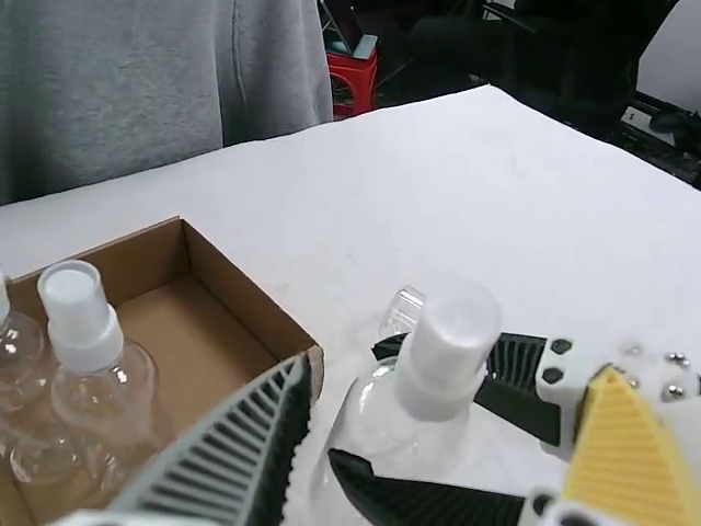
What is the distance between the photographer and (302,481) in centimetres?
26.0

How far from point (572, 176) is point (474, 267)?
219 millimetres

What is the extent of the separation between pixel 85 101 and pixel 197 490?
0.46 meters

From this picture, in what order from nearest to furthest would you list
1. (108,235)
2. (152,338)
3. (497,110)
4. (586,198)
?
(152,338) → (108,235) → (586,198) → (497,110)

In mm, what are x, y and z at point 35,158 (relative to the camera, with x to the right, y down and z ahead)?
(-287, -96, 451)

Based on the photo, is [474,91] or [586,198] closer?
[586,198]

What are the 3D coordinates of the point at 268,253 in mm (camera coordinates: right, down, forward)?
(-65, -8, 390)

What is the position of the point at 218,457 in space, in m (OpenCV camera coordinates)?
(-0.023, 0.033, 0.085)

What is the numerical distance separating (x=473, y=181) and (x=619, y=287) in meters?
0.17

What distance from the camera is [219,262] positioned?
324 mm

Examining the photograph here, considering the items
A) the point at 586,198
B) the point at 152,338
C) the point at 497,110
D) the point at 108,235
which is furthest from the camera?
the point at 497,110

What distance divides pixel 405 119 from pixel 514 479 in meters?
0.43

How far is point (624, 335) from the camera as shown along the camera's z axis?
0.37 meters

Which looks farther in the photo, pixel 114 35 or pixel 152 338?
pixel 114 35

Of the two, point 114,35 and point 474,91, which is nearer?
point 114,35

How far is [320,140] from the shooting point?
529 mm

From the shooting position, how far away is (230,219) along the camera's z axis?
1.367 ft

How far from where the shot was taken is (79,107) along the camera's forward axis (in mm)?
443

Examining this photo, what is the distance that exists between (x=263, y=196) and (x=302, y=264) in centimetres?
9.5

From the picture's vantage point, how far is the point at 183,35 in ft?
1.49

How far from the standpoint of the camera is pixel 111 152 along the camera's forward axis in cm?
47.7

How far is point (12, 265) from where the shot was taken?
0.36m

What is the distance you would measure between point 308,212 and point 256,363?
0.16 m
